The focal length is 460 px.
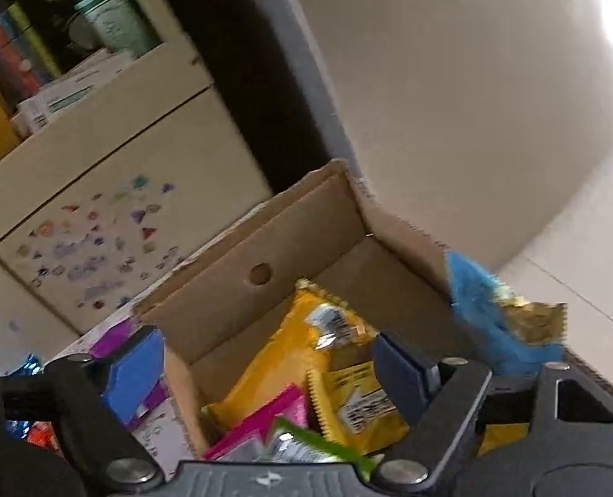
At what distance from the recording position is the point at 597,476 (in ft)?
0.168

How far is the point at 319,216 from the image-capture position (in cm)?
34.8

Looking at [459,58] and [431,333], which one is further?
[459,58]

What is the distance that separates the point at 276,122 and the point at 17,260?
31.8cm

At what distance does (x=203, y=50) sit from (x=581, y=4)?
47.1 cm

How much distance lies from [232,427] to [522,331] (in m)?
0.175

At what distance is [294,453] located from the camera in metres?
0.204

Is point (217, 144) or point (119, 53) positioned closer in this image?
point (119, 53)

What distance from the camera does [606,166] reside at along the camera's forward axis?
673 mm

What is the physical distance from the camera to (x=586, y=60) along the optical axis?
0.505m

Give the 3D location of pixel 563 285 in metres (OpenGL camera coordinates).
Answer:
(0.369, -0.056, -0.586)

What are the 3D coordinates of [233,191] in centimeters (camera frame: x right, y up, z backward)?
(-7.5, 5.9, -47.1)

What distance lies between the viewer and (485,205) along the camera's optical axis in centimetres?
52.8

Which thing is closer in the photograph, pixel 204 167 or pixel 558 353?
pixel 558 353

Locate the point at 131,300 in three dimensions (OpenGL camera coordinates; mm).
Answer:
(-187, -57, -469)

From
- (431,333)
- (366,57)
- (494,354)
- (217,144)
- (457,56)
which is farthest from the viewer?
(217,144)

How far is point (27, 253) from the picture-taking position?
1.256 feet

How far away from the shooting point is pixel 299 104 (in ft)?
1.564

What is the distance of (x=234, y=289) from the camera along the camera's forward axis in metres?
0.341

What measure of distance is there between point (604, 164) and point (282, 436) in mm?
744

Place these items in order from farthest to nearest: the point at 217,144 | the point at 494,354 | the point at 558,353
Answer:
the point at 217,144, the point at 494,354, the point at 558,353

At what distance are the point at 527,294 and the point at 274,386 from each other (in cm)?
47.0

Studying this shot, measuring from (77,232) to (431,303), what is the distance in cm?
32.2
